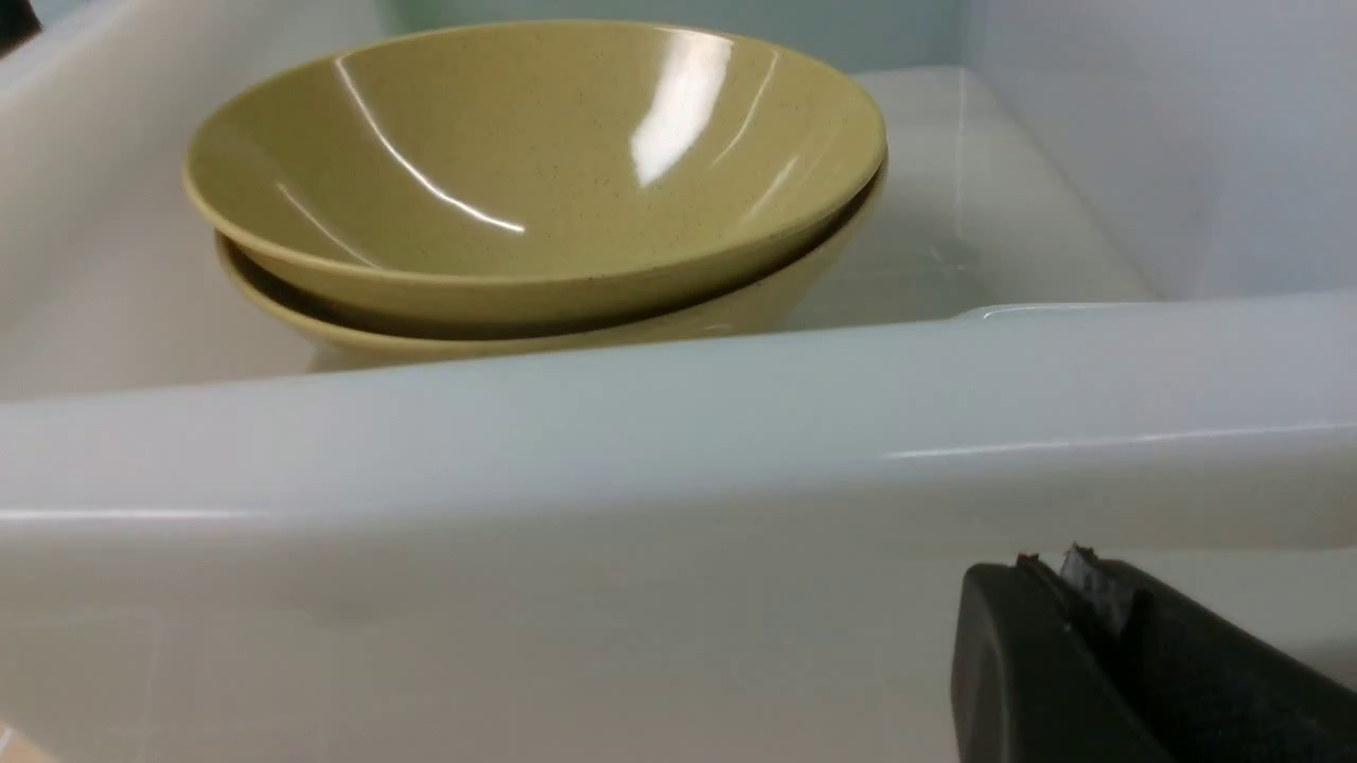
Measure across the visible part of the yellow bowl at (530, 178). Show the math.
Actual size ≈ 20.2 cm
Edge pixels: (194, 202), (883, 153)
Apparent size = √((883 − 194)² + (202 − 153)²) = 691 px
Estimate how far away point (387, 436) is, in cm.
12.7
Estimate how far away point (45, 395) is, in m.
0.24
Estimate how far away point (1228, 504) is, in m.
0.12
